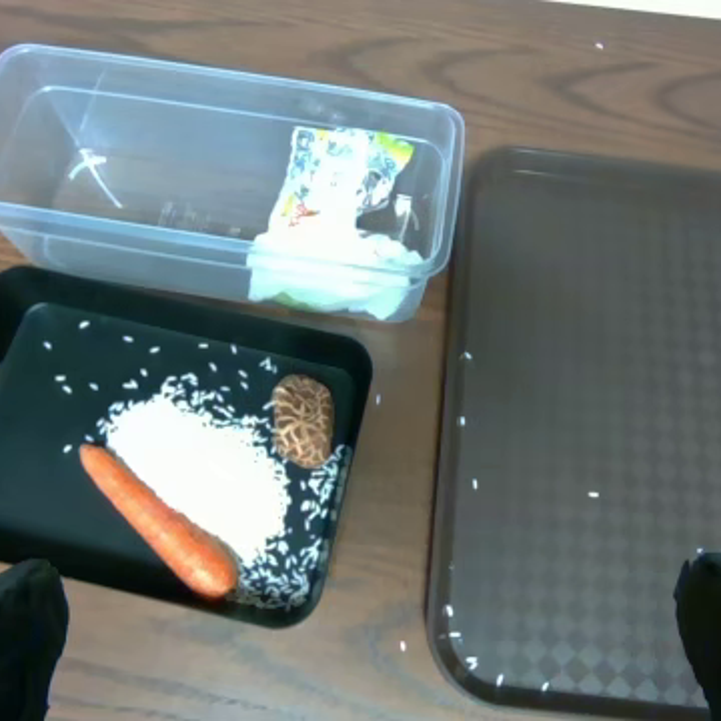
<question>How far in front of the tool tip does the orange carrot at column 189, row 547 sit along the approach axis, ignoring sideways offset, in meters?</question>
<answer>Something like 0.230 m.</answer>
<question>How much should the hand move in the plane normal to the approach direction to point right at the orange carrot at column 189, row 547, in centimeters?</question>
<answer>Move 11.1 cm left and 20.1 cm down.</answer>
